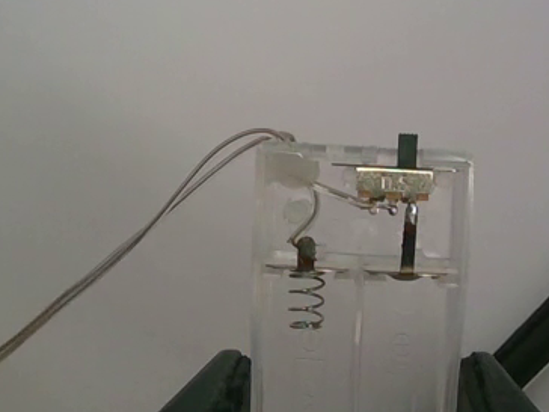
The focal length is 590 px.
Input: What distance is there between pixel (306,163) and pixel (2,46), in inches?
Output: 17.1 inches.
Input: If you measured from the camera, how much farther would pixel (2,46) be than pixel (308,186), in inches?
Output: 14.4 inches.
Input: Camera-to-pixel (414,317) range, in inches?
Output: 3.5 inches.
Input: Guess how far pixel (303,74) is from the lens. Measure in inches.
Output: 17.8 inches.
Input: Pixel (306,163): less than 6.5 inches from camera? Return a boolean.
Output: True
Input: Give me the depth of pixel (269,276). Measure in inches.
Output: 3.6 inches.
